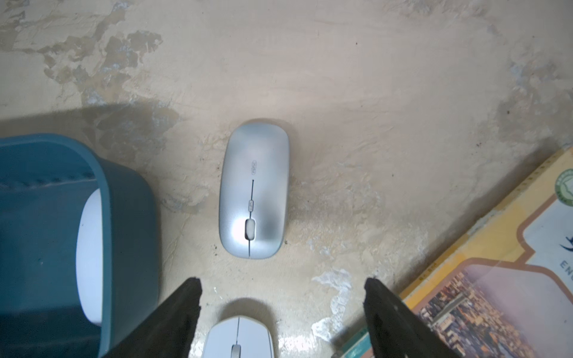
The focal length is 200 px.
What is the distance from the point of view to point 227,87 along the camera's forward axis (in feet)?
0.666

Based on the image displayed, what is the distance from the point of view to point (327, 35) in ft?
0.676

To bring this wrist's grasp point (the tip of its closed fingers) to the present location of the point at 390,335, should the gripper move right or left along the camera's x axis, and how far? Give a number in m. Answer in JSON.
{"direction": "right", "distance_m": 0.040}

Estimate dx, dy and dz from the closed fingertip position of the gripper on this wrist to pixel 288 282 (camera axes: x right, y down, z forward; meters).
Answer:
(0.004, 0.035, 0.081)

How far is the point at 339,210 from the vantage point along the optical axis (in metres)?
0.183

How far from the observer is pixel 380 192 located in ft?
0.601

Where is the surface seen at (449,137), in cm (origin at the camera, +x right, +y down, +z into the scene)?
(15.5, -3.5, 18.7)

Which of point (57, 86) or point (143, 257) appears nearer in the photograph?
point (143, 257)

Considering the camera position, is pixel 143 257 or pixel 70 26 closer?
pixel 143 257

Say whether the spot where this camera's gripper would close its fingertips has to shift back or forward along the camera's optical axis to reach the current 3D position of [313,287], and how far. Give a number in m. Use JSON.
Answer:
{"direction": "forward", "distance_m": 0.080}

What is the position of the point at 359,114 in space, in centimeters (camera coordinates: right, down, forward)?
(7.3, -5.6, 19.4)

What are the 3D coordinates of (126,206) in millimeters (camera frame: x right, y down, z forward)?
(-109, 19, 139)

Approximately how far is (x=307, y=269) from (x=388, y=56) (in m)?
0.207

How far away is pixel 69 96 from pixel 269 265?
260mm

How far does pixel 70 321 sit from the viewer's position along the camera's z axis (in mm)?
176

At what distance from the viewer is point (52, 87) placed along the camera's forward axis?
21.1cm

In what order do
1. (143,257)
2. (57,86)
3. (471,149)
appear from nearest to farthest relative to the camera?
(143,257) → (471,149) → (57,86)

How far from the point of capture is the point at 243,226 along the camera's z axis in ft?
0.535

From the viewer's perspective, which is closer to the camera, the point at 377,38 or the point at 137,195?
the point at 137,195

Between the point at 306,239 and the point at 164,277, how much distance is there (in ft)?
0.431

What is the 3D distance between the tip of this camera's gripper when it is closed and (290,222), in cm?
8.9

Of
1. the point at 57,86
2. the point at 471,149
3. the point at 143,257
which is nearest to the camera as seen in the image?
the point at 143,257

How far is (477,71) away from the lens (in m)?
0.195

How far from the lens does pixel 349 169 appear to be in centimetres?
18.7

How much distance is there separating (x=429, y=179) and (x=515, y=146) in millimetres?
85

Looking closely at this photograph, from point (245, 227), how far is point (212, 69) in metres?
0.154

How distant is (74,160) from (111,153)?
0.041 meters
